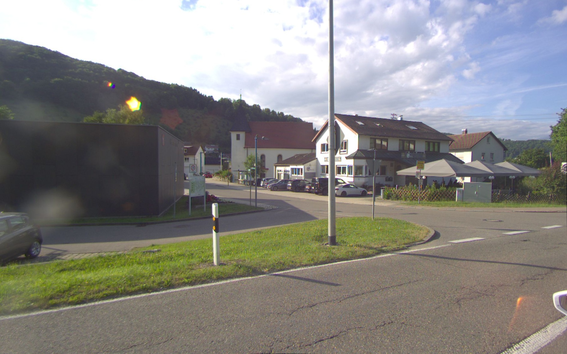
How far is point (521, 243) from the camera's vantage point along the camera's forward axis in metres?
7.36

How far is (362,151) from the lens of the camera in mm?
34682

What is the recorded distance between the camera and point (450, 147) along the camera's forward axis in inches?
1978

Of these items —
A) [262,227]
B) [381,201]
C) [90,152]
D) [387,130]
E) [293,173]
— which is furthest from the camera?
[293,173]

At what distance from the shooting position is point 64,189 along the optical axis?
17811 millimetres

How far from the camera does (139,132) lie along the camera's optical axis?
732 inches

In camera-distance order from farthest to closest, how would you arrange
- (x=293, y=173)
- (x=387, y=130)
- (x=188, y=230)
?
(x=293, y=173)
(x=387, y=130)
(x=188, y=230)

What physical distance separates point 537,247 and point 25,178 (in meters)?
23.9

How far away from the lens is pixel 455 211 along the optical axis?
1612cm

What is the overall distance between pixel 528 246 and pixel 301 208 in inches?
480

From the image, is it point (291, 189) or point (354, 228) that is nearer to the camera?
point (354, 228)

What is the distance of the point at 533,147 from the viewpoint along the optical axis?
41.5 meters

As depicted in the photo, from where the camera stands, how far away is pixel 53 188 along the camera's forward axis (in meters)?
17.6

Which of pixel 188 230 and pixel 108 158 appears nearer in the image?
pixel 188 230

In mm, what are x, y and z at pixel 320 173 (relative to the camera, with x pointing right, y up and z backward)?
(5160, 827, -43122)

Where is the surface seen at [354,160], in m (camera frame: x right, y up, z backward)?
(8.08, 2.08, -34.24)

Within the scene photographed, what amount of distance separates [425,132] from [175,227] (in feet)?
122

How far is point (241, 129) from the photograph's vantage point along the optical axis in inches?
2725

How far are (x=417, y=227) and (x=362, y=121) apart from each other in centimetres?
3136

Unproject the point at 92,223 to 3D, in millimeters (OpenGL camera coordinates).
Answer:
(-10242, -2258, -15391)

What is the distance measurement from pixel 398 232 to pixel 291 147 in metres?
59.6

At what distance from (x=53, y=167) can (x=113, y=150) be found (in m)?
3.44

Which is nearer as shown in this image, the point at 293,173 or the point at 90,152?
the point at 90,152
